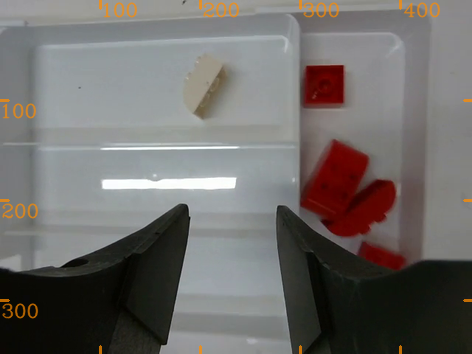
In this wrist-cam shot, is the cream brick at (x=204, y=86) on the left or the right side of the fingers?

left

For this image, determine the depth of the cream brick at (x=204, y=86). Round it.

roughly 9 in

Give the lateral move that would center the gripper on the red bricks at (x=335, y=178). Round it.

right 3 in

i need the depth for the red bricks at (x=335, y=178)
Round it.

roughly 9 in

